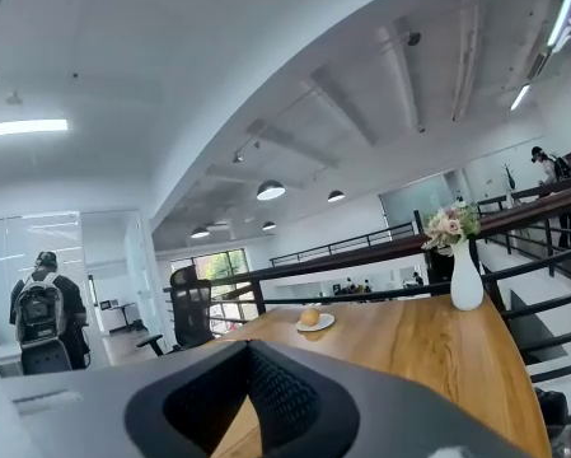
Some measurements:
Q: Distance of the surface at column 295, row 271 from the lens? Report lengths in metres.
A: Approximately 1.20 m.
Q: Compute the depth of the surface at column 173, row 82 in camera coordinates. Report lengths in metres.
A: Approximately 1.99 m.
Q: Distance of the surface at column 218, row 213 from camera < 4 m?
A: No.
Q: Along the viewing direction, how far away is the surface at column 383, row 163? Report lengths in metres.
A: Approximately 5.95 m.
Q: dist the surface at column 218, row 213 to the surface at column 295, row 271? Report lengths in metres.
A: Approximately 5.99 m.
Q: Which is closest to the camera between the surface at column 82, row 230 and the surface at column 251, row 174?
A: The surface at column 82, row 230.
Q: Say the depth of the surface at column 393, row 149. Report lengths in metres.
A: Approximately 5.70 m.
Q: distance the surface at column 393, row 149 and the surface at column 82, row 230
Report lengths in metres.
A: Approximately 7.85 m.
